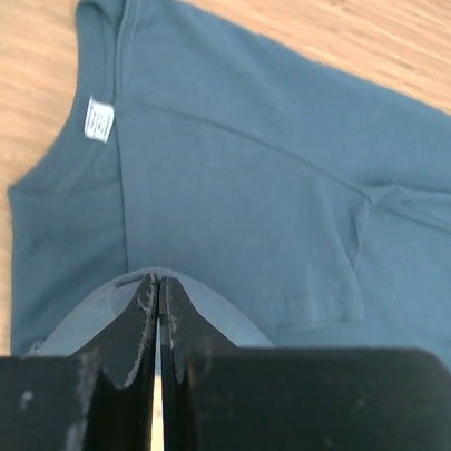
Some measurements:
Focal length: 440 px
With col = int(2 * x / width), which index would the white label at pixel <99, 113> get, column 1 or column 0?
column 0
Is the claim 'the grey cloth at pixel <354, 216> is not on the left side of the photo' correct?
yes
Is the left half of the image free of the white label at pixel <99, 113>?
no
